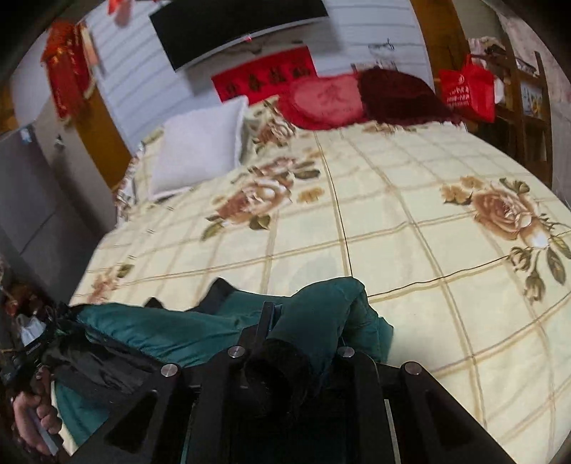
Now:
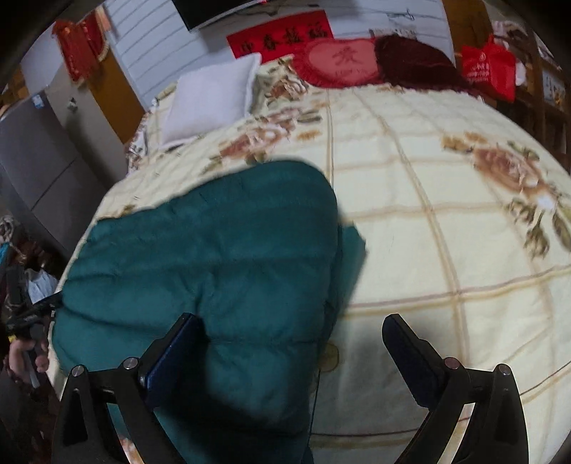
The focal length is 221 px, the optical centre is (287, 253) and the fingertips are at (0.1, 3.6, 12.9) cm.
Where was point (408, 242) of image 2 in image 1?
[428, 316]
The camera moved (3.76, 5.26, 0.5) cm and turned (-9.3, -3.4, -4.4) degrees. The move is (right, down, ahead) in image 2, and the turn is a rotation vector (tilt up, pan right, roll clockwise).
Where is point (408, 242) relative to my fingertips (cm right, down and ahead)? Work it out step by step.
Same point in image 1: (428, 316)
Lens distortion: too large to triangulate
Depth by eye ≈ 17.0 cm
Right of the camera ≈ 10.5 cm
Down from the camera ≈ -0.9 cm
Offset = (right, down, depth) - fingertips = (10.5, -0.9, 17.0) - (0.1, 3.6, 12.9) = (10.4, -4.5, 4.1) cm
Between the fingers? no
